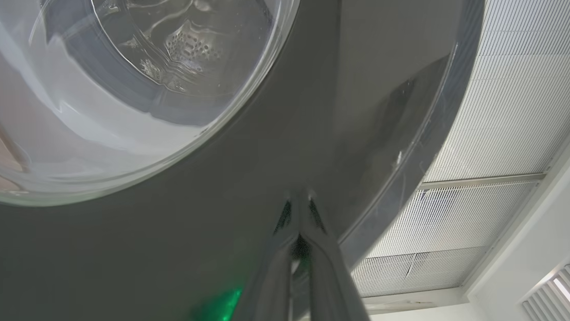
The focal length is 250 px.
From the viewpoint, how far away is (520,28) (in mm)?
1084

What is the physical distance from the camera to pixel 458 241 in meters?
1.993

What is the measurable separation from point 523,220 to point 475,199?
0.416 meters

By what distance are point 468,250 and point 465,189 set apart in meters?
0.779

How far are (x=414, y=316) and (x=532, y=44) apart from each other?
237.9cm

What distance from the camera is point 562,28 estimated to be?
3.497 ft

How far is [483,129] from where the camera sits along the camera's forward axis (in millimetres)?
1399

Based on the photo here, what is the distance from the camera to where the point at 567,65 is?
1.164 meters

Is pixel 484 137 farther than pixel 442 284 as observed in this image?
No

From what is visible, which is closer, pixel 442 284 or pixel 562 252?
pixel 562 252

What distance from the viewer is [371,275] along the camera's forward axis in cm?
228.8

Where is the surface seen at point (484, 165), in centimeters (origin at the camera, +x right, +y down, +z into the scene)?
(129.0, 3.5, 154.0)

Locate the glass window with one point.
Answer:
(124, 77)

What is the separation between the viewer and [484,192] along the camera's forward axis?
5.474 feet

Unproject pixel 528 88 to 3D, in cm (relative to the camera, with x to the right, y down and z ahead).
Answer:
(132.4, -38.8, 124.5)

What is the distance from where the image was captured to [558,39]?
43.10 inches

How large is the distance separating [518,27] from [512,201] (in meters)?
1.249
